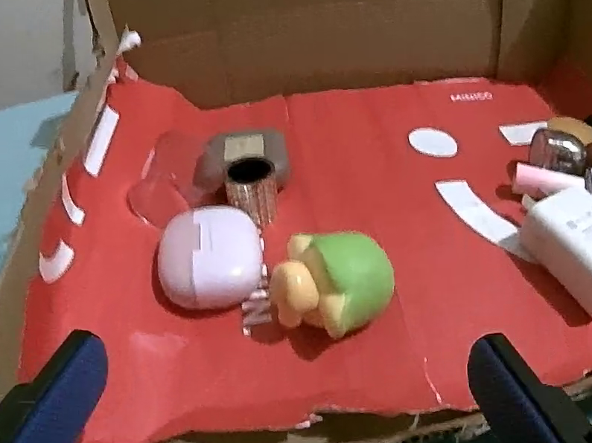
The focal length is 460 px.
grip width for the pink case	1.8 inches
